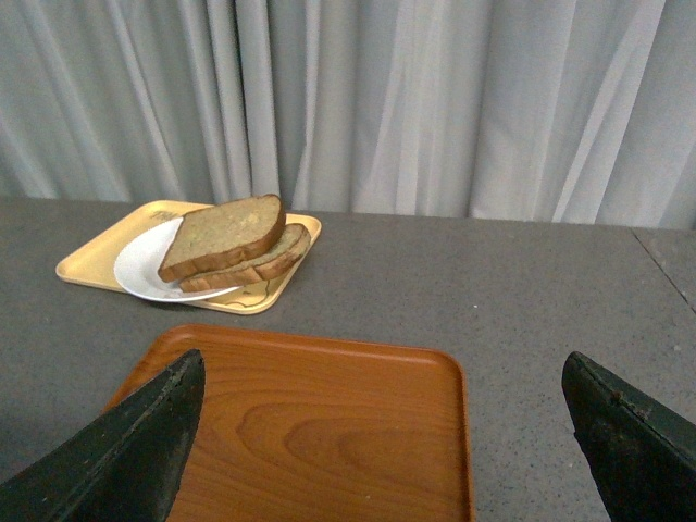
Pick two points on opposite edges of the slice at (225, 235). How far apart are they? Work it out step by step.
True size ≈ 14.1 cm
Opposite edges: (167, 250), (284, 220)
Apparent size = √((284 − 167)² + (250 − 220)²) = 121 px
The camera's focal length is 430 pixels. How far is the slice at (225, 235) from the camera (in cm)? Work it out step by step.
Depth = focal length × true size ÷ apparent size = 430 × 14.1 ÷ 121 = 50.1 cm
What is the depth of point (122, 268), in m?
0.537
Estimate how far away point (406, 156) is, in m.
0.621
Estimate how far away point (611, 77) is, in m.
0.510
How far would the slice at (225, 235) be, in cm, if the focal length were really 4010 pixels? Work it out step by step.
Depth = focal length × true size ÷ apparent size = 4010 × 14.1 ÷ 121 = 467.3 cm
